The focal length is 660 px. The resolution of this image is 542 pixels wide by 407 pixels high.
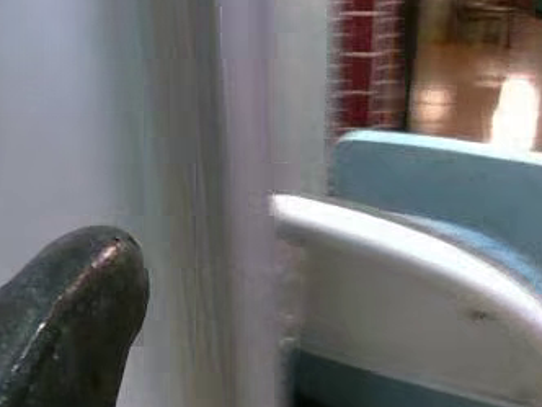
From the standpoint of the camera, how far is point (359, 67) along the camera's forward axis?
865 mm

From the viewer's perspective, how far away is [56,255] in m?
0.086

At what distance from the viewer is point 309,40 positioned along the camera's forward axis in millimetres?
883

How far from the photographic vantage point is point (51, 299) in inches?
2.97

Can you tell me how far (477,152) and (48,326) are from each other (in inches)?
28.42

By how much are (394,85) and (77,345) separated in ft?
2.838

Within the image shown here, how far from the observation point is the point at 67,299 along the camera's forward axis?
0.251ft

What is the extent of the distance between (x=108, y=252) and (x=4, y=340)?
0.023 meters

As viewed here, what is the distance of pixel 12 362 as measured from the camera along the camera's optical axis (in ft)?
0.213

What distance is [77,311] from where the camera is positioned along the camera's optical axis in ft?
0.251

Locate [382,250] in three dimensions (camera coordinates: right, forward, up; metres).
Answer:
(0.058, 0.338, -0.024)

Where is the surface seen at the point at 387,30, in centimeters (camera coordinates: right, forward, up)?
(14.8, 84.1, 21.8)

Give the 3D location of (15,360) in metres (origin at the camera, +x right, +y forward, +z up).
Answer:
(-0.025, 0.065, -0.015)

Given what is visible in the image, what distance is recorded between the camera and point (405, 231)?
34.0cm

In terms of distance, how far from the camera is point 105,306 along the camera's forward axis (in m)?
0.084
